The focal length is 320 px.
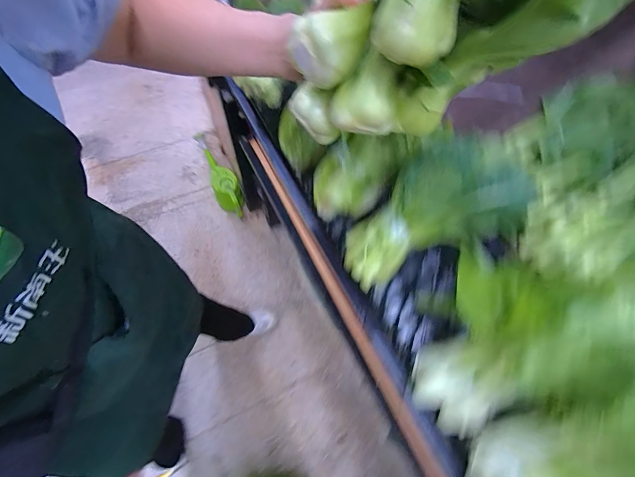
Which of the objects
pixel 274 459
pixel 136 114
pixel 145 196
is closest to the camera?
pixel 274 459

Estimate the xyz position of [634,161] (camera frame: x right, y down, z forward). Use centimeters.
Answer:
(39.7, -9.6, 39.9)

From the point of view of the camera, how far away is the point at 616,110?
1.448 feet

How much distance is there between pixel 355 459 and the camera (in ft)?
3.581

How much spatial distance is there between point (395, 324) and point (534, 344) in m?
0.217

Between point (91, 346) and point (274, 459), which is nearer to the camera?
point (91, 346)

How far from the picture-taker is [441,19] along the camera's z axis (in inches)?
7.31

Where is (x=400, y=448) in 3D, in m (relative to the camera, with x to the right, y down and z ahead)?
(0.287, 0.732, 1.112)

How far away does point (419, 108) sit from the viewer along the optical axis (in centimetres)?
28.1

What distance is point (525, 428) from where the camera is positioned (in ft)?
1.098

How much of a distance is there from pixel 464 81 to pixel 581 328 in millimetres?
246

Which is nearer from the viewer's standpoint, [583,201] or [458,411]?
[458,411]

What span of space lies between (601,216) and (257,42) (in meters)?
0.471

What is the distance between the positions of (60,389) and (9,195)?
257mm

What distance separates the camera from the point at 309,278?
55.62 inches

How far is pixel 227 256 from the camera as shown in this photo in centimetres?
145.9

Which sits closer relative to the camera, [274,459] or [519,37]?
[519,37]

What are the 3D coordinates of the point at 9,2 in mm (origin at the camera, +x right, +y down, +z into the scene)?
(-184, -141, 191)

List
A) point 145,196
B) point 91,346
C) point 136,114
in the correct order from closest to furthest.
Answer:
point 91,346
point 145,196
point 136,114

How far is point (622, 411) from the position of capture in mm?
280

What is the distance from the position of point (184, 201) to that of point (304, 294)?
765 mm

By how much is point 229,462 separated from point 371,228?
3.566 ft

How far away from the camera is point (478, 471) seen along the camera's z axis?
1.143 feet
